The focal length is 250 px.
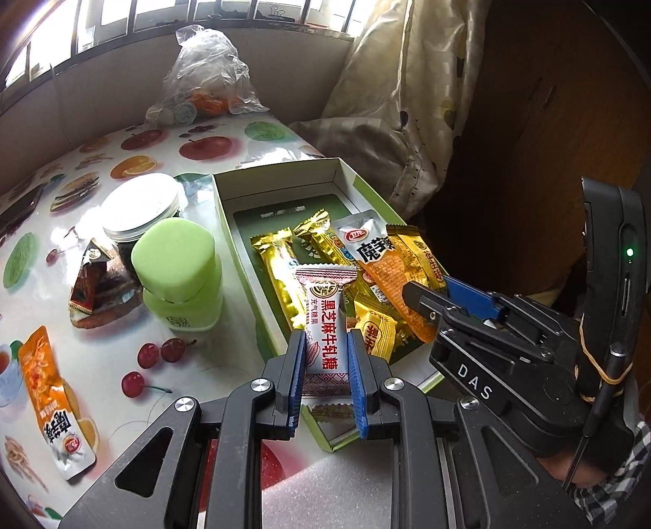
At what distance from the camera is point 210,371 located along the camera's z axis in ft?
0.479

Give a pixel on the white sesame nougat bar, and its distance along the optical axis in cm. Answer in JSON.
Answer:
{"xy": [325, 325], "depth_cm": 11.9}

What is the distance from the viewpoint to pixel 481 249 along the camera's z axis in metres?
0.765

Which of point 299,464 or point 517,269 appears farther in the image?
point 517,269

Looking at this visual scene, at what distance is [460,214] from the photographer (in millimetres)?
770

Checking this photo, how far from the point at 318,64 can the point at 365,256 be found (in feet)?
2.084

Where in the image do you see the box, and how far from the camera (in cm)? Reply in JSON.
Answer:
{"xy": [281, 173], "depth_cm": 24.9}

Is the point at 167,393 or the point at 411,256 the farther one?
the point at 411,256

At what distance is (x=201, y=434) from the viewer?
2.39 inches

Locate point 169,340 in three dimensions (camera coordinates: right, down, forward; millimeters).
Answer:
(-110, 48, 149)

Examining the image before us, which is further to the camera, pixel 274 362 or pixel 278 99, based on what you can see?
pixel 278 99

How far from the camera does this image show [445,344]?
0.100 meters

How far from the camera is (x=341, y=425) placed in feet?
0.461

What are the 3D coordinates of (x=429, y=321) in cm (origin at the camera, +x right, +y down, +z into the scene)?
(6.7, 3.0, 14.6)

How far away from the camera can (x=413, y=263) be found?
0.583 feet

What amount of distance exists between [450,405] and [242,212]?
233mm

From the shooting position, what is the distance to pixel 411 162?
555mm

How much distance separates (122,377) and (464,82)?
0.759 m

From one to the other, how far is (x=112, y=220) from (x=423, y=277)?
0.231 metres
